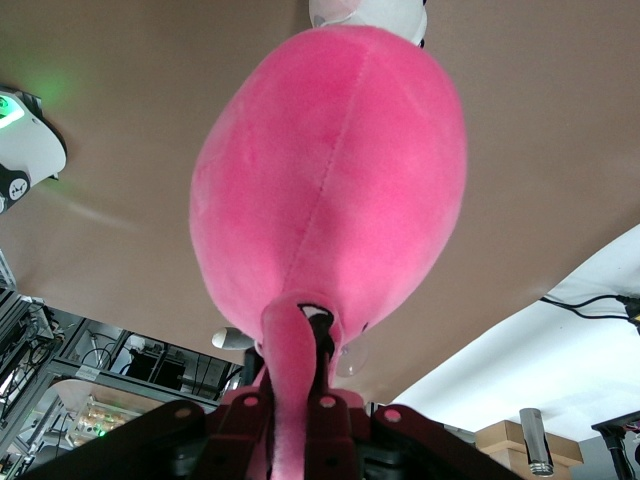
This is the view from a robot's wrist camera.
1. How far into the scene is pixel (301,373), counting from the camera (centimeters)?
Maybe 12.9 cm.
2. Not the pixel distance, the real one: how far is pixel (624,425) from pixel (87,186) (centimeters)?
Roughly 155.1 cm in a straight line.
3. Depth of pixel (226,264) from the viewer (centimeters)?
I'd say 16.9 cm.
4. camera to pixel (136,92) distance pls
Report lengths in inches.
I'd say 23.0 in.
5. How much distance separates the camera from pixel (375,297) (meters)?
Roughly 0.167 m.
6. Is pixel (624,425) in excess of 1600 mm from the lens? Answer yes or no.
no
